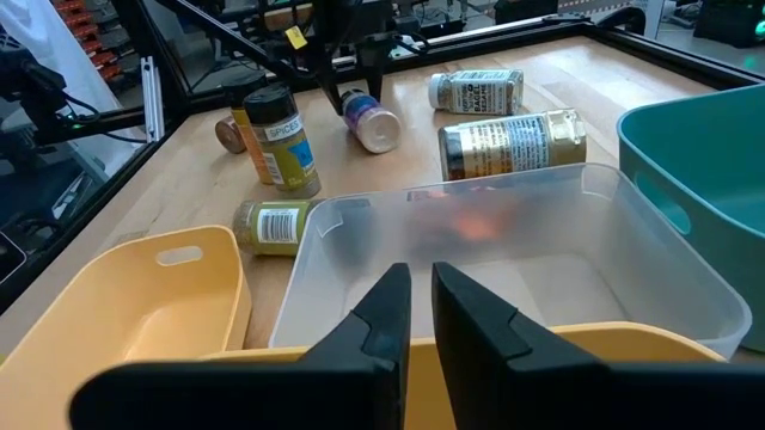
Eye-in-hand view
**Question:** Would you need to slide right to line up with the teal plastic bin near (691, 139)?
**Answer:** yes

**Question:** Which side would I find the black lid near (269, 103) on relative to my fingers, left or right?
**Answer:** It's left for the black lid near (269, 103).

**Question:** I need the approach-axis distance from the fingertips to the black lid near (269, 103). Report lengths in meters.
**Answer:** Close to 0.276 m.

**Question:** How far does the camera sit from the teal plastic bin, in meters?
**Answer:** About 0.287 m from the camera.

**Question:** Report the black lid near (269, 103)'s offset above or below the gripper's aim line in the gripper's own frame. Report lengths in meters.
**Answer:** I'd say 0.027 m up.

**Question:** How much should the hand move up or down, in its own frame, to line up with the teal plastic bin, in meters?
**Answer:** Move 0.008 m up.

